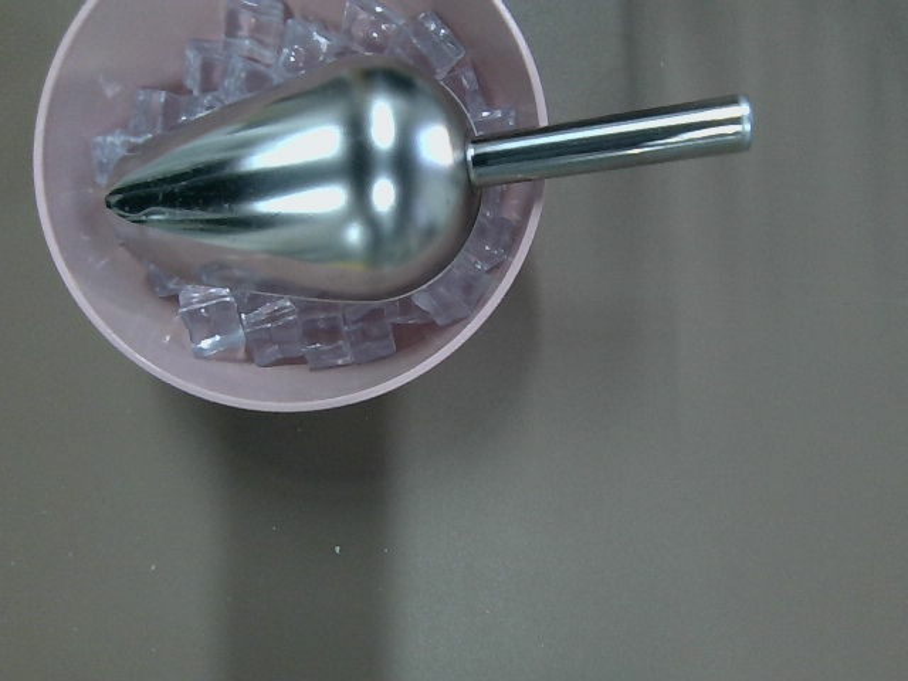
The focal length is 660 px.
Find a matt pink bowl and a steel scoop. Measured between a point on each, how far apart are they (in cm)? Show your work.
Matt pink bowl: at (121, 46), depth ≈ 27.4 cm
Steel scoop: at (332, 185), depth ≈ 23.9 cm
Gap across the image ≈ 11.6 cm
Depth gap = 27.4 − 23.9 = 3.5 cm
Distance = √(gap across the image² + depth gap²) = √(11.6² + 3.5²) = 12.1 cm
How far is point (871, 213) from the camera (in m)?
0.340
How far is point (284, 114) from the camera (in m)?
0.246
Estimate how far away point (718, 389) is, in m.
0.341
